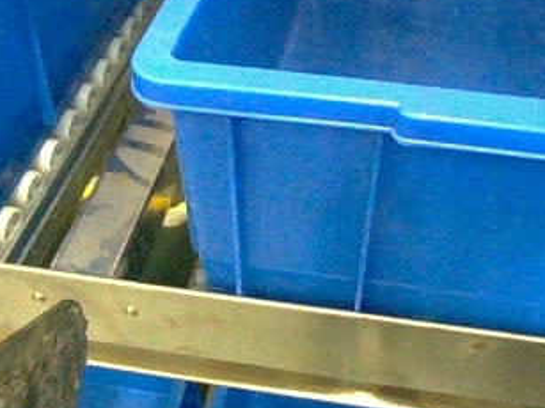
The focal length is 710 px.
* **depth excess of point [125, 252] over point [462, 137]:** 18.0 centimetres
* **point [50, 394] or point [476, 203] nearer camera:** point [50, 394]
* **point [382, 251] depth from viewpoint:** 36.1 centimetres
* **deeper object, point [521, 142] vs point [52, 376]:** point [521, 142]
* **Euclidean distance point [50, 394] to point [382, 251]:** 28.2 centimetres
